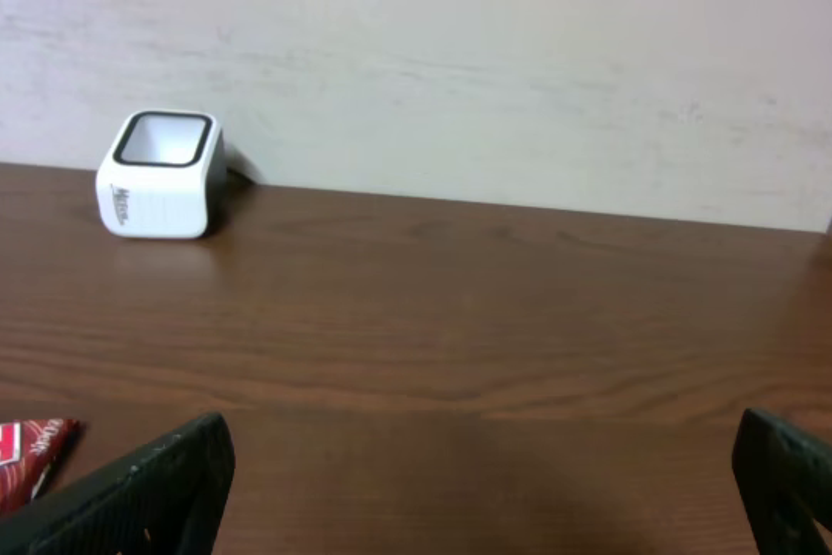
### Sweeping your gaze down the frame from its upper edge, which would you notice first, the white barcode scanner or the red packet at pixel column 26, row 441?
the white barcode scanner

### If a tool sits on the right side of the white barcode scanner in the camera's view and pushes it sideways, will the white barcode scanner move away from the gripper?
yes

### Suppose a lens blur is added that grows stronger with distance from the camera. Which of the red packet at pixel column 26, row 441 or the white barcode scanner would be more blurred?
the white barcode scanner

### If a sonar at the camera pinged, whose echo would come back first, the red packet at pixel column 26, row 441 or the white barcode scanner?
the red packet

